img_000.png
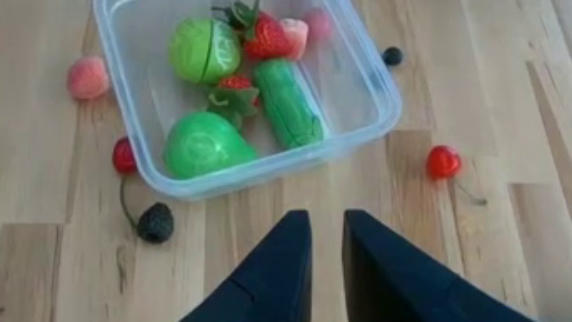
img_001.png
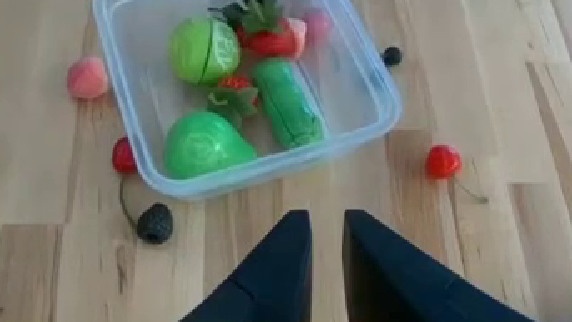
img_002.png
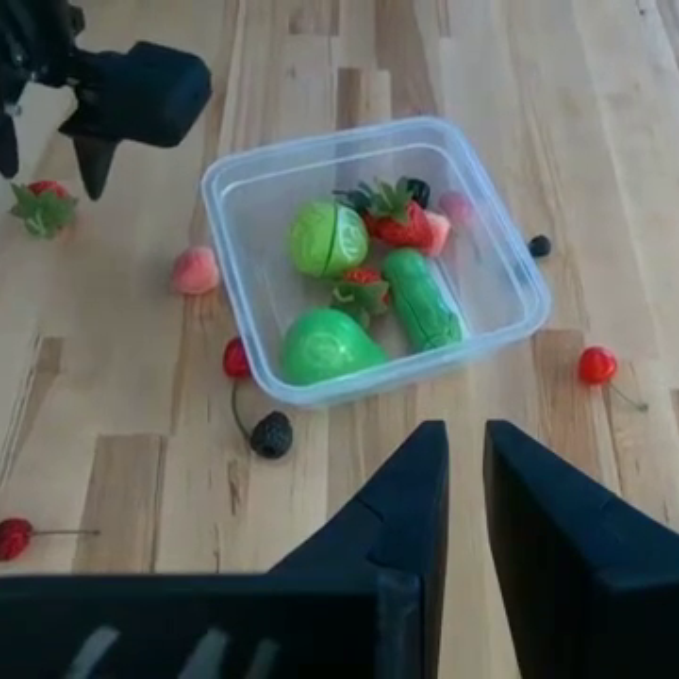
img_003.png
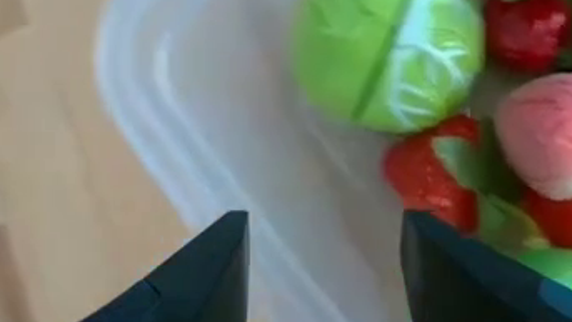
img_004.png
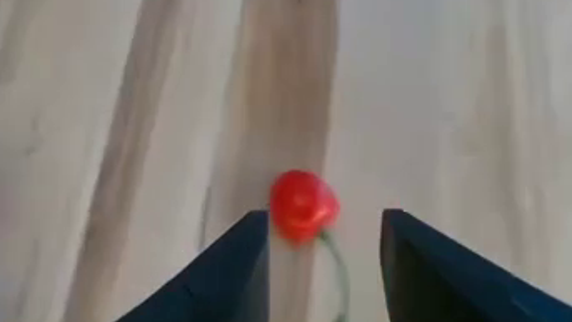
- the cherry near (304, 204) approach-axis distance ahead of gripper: 2.7 in
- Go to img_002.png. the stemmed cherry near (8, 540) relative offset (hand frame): left: 8.6 in / down: 5.9 in / forward: 6.3 in
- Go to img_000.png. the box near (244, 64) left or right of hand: left
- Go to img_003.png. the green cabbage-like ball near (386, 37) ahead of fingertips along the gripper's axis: 1.4 in
